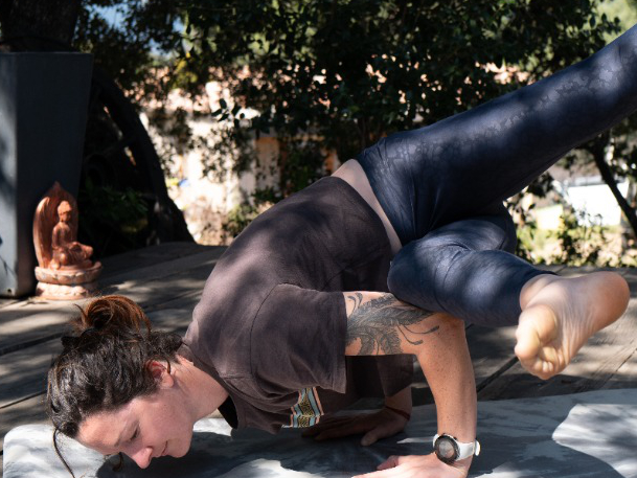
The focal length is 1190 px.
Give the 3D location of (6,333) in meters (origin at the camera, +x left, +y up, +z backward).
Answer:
(0.88, -0.26, -3.48)

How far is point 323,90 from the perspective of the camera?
499 cm

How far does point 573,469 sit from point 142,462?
769mm

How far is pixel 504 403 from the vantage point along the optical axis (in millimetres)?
2635

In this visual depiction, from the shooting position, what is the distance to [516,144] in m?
2.09

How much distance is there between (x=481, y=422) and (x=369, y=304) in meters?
0.70

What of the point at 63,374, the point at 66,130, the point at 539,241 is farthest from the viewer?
the point at 539,241

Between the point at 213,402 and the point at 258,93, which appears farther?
the point at 258,93

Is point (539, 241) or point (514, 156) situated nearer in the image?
point (514, 156)

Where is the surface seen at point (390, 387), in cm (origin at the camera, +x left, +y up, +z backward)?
(-14, -28, -227)

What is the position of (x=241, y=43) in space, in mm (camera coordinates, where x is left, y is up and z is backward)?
(328, 836, -5103)

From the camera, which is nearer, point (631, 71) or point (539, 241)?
point (631, 71)

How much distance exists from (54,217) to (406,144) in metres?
1.99

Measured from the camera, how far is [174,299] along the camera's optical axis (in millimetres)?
3865

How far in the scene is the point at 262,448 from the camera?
2.39 m

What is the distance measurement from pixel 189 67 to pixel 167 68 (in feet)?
5.75

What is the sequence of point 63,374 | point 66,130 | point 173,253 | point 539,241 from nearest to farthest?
point 63,374 → point 66,130 → point 173,253 → point 539,241

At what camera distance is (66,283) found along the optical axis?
390 centimetres

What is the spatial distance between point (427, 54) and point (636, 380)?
2292mm

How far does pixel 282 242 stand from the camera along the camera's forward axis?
6.77ft

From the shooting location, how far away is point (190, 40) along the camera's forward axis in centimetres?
528

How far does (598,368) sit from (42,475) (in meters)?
1.42

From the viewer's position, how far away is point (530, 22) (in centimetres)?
557
